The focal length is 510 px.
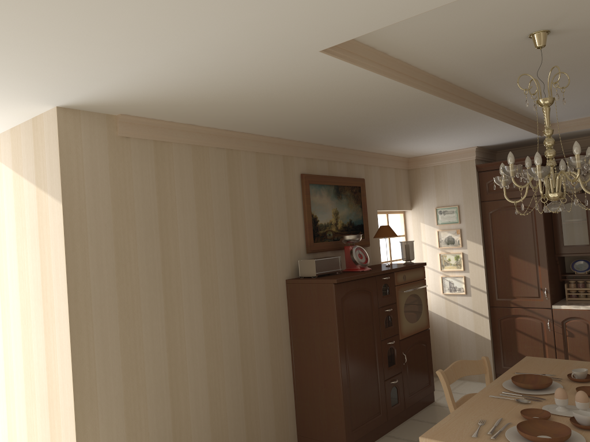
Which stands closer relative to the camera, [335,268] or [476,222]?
[335,268]

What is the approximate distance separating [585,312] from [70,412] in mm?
4454

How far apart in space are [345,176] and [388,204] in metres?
0.82

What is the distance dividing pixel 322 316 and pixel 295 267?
20.9 inches

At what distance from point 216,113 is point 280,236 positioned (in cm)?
129

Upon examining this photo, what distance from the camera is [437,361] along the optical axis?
18.9ft

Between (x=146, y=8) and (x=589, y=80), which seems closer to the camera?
(x=146, y=8)

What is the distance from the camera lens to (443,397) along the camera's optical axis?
5048 mm

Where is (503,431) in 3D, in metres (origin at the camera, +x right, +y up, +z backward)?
(0.90, -0.91, -2.21)

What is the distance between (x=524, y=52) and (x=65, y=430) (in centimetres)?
328

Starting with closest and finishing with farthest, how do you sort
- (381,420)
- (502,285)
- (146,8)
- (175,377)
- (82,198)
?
1. (146,8)
2. (82,198)
3. (175,377)
4. (381,420)
5. (502,285)

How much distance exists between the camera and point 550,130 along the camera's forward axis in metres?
2.50

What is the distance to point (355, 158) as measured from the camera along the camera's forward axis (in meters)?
5.05

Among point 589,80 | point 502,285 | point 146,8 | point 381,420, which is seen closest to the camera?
point 146,8

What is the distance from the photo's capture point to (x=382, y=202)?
5.42m

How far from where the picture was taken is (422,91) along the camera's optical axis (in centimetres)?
307

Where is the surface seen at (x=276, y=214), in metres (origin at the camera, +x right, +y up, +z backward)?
(-0.15, 0.05, -4.13)

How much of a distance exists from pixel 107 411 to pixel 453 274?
3.92 meters

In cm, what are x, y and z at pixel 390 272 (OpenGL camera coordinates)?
(83, -45, -443)

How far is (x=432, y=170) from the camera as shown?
5.73 meters

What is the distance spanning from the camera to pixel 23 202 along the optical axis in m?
3.12

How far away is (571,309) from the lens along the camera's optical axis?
4.89 m

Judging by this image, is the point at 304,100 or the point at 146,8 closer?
the point at 146,8
